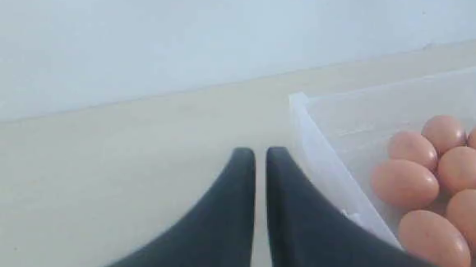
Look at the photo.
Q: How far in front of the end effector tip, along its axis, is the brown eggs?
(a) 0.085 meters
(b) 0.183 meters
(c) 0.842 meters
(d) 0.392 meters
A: b
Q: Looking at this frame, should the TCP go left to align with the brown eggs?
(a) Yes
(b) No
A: b
